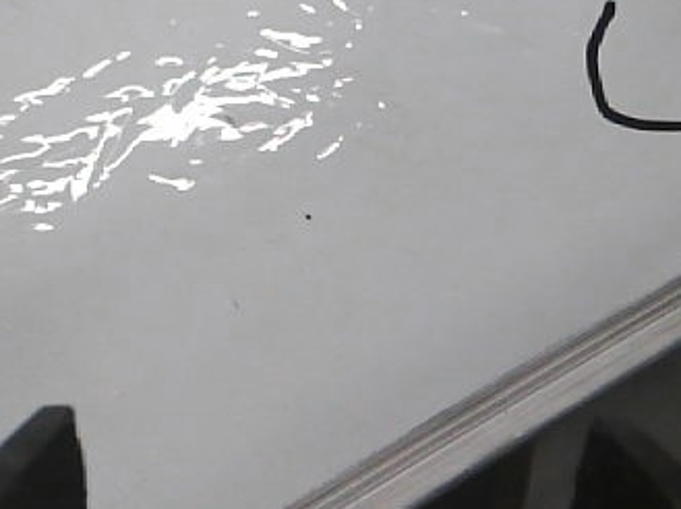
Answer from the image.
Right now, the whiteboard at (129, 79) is 15.9 cm from the gripper tips.
